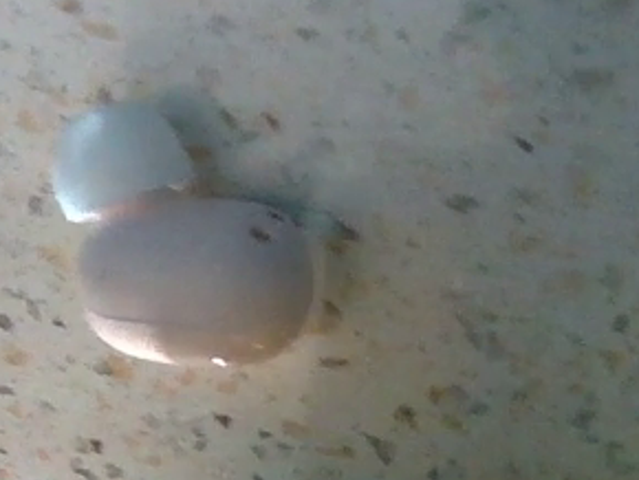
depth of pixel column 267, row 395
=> 0.088 m
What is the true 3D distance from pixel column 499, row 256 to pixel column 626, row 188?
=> 0.012 m
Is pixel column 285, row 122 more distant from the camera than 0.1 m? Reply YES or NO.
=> NO
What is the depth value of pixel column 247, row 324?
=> 0.073 m
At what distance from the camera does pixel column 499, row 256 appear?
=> 0.076 m
